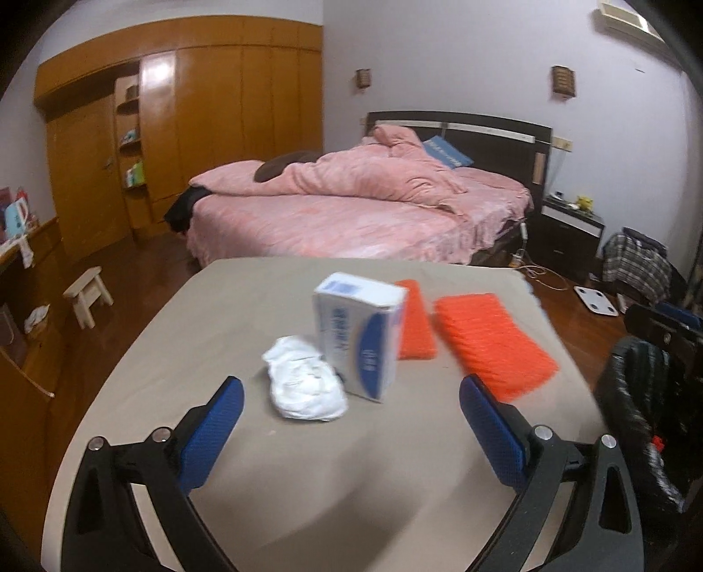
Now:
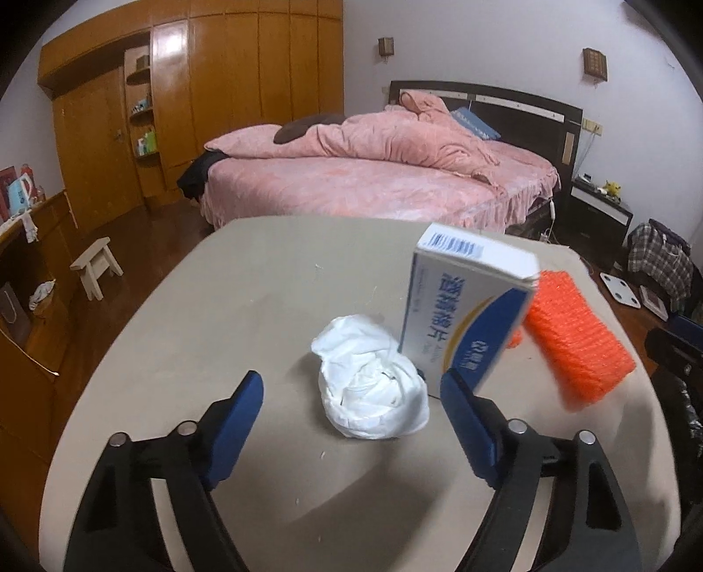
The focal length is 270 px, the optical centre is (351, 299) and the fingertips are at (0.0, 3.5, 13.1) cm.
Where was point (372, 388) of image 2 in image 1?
[301, 383]
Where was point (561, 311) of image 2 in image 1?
[479, 327]
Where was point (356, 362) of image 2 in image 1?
[291, 366]
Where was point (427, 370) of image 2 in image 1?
[342, 372]
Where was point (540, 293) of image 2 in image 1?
[458, 314]
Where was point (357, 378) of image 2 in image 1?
[292, 377]
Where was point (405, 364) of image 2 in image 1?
[326, 368]
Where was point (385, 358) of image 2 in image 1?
[311, 363]
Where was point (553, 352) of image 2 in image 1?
[466, 361]
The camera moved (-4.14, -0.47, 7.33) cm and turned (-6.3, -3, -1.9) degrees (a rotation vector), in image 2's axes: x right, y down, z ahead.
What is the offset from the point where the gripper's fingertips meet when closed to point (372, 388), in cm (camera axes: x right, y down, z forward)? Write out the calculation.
Match in image 1: (301, 383)
Lens distortion: small
With the camera's turn undone = (301, 383) rotated by (6.3, 3, 1.9) degrees = (314, 349)
Disparity in x = 314 - 372 = -58 px
Pixels from centre = 314 - 351 = -37 px
Depth = (focal length * move right - pixels from centre * move ahead) / disparity = (270 * (-4.14) - (-37) * 7.33) / (-58) = (-1117.8 - (-271.21)) / (-58) = -846.59 / (-58) = 14.6 cm
Right of the camera ~ 1.2 cm
Down from the camera ~ 5.0 cm
From the fingertips = (right, down, depth) - fingertips = (1.2, 5.0, 14.6) - (0.0, 3.5, 13.1) = (1.2, 1.5, 1.5) cm
Would the fingertips close on that exact spot? no
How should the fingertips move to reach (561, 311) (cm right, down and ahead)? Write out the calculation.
Match in image 1: (479, 327)
Lens distortion: too large to triangulate
Depth ~ 19.7 cm
Right of the camera ~ 19.7 cm
Down from the camera ~ 1.1 cm
From the fingertips = (right, down, depth) - fingertips = (19.7, 1.1, 19.7) - (0.0, 3.5, 13.1) = (19.7, -2.4, 6.6) cm
Would the fingertips close on that exact spot? no
